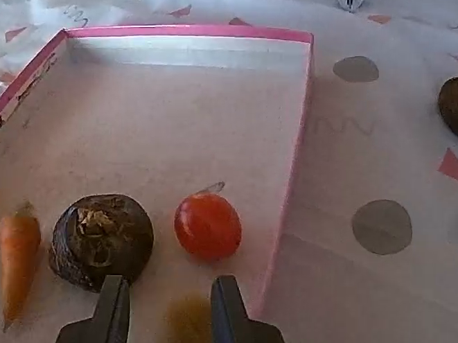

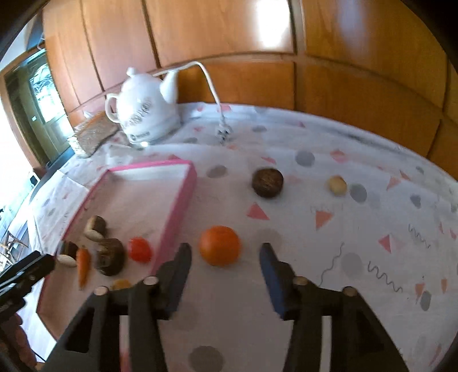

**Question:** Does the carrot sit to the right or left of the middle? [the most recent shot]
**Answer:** left

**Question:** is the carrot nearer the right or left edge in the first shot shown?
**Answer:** left

